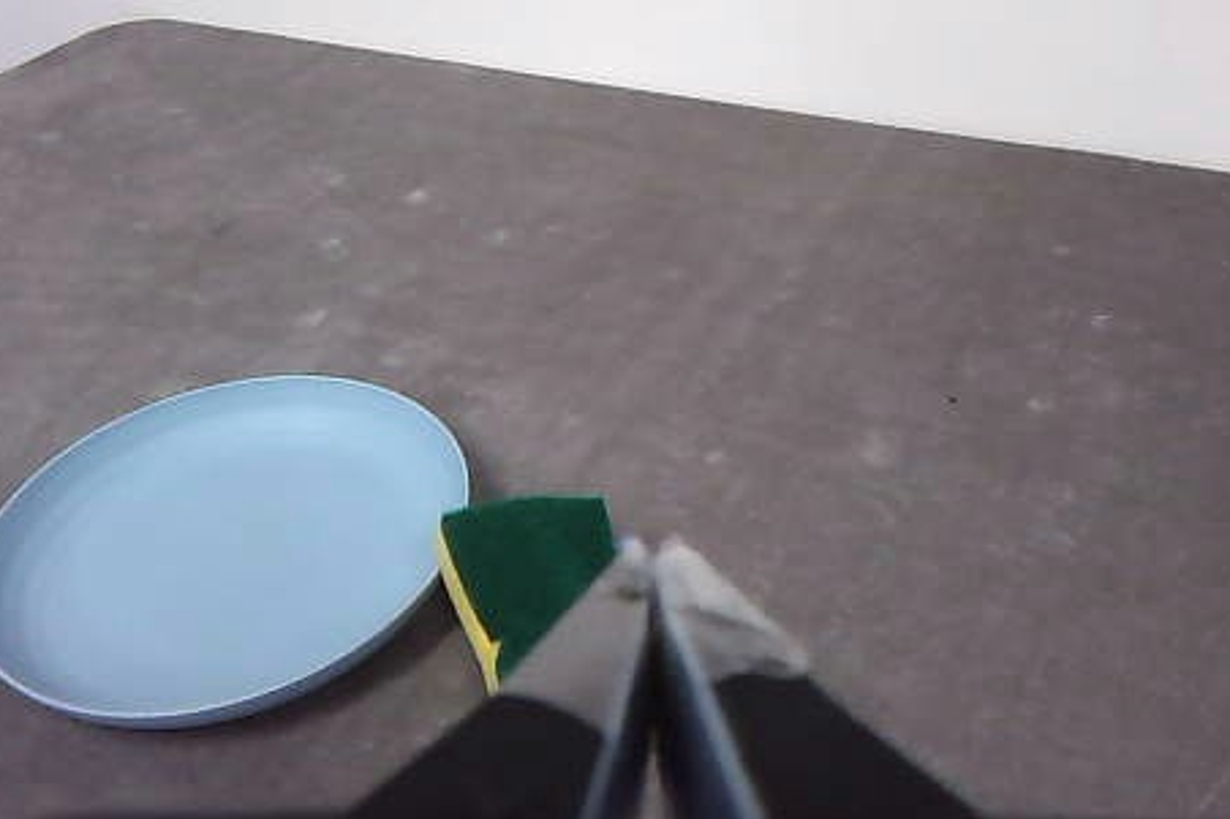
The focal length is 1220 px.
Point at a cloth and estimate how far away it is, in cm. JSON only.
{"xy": [521, 572], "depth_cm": 44.9}
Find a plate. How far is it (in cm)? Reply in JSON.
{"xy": [213, 542], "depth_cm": 52.1}
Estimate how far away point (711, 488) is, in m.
0.545
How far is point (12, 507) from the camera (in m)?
0.513
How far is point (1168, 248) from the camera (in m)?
0.689
